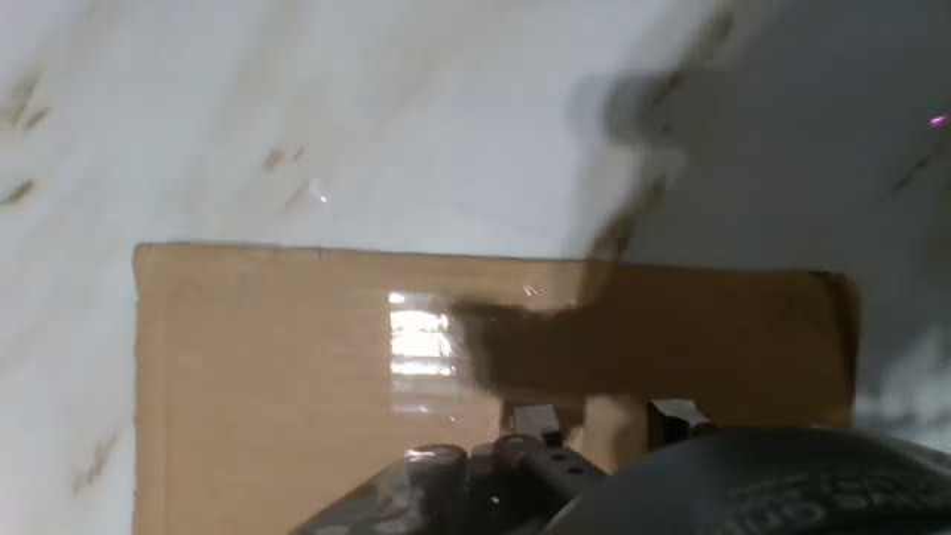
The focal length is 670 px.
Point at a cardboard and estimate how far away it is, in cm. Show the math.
Position in the image: (286, 400)
Edge pixels: (137, 390), (852, 390)
Size in the image = 852 - 137 = 715 px
Real size ≈ 29.1 cm
Depth = focal length × real size / size in the image = 670 × 29.1 / 715 = 27.3 cm
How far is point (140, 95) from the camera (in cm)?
27.5
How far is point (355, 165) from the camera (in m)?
0.27
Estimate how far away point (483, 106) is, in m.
0.27
